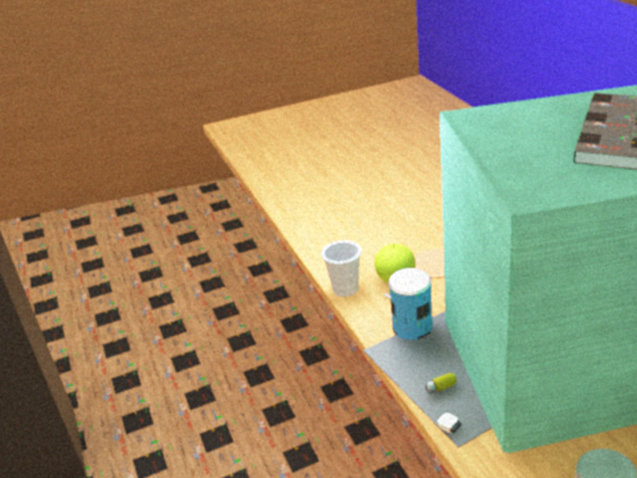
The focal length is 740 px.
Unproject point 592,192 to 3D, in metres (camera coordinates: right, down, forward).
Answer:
(0.334, -0.057, 0.866)

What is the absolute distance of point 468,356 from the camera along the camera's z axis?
1.193 metres

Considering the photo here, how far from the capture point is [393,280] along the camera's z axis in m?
1.274

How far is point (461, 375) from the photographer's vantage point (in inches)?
47.71

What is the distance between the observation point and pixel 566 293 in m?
0.916

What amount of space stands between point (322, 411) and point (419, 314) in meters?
0.986

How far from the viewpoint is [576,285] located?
35.88 inches

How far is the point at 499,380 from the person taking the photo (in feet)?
3.340

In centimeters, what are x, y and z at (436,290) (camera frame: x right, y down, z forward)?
(22.9, 10.1, 141.8)

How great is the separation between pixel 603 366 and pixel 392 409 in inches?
46.96

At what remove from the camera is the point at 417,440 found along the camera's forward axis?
2023mm

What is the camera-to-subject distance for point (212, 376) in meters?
2.351

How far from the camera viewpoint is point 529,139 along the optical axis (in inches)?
39.52

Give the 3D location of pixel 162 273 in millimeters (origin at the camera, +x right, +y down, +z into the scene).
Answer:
(-582, 130, 2872)
